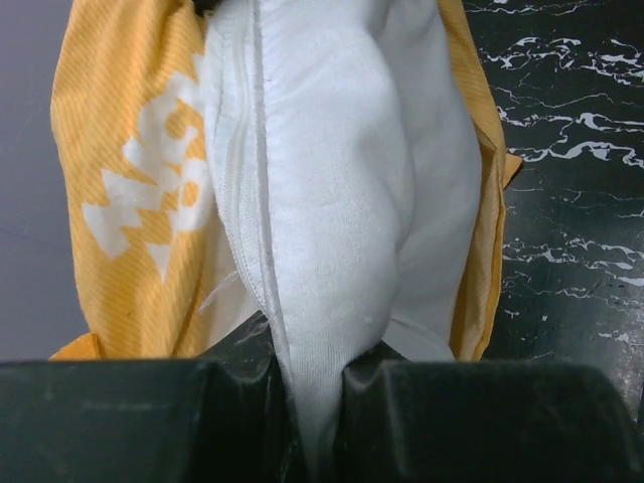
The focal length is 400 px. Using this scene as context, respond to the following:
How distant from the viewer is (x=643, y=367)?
39.9 centimetres

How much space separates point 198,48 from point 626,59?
57.6cm

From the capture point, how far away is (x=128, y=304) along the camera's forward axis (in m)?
0.148

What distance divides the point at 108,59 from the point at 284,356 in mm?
136

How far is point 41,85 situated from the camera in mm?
521

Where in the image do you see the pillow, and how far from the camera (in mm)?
(342,201), 86 mm

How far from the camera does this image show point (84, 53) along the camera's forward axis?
0.164 meters

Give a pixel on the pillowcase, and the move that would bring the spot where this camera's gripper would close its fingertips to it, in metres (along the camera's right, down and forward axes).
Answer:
(131, 201), offset (-0.064, -0.034, -0.008)

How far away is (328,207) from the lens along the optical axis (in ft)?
0.280

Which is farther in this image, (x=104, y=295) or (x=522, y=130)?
(x=522, y=130)

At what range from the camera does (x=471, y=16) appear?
1.958 ft

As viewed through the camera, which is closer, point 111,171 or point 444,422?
point 444,422

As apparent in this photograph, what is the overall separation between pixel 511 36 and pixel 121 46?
1.930ft

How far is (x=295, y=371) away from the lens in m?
0.074

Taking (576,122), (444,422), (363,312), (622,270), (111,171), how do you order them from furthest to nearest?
(576,122)
(622,270)
(111,171)
(363,312)
(444,422)

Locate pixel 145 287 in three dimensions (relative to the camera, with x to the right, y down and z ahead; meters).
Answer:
(-0.063, 0.016, 0.146)

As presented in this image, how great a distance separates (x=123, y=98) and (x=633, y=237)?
51.6 centimetres

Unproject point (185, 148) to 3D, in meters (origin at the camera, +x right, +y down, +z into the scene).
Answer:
(-0.046, -0.034, 0.141)

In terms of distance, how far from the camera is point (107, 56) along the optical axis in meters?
0.149
